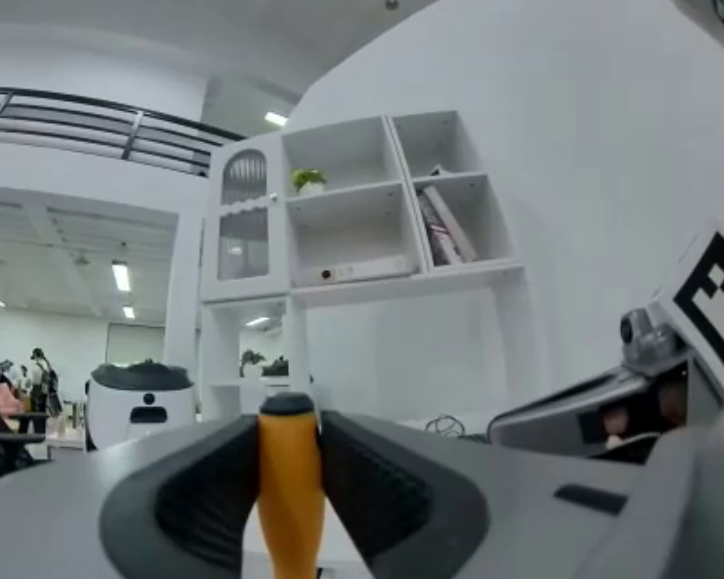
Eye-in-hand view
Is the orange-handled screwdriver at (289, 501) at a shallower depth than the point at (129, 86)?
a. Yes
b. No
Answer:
a
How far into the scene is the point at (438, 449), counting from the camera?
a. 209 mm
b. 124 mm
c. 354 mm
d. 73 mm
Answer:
d
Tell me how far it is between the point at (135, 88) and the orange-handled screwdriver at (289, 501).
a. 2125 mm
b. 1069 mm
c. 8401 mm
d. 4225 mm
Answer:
d
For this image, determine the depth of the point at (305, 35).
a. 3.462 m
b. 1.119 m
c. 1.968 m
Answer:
a
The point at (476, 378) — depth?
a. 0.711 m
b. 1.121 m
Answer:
b
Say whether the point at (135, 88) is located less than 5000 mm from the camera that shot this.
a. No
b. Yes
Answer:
b
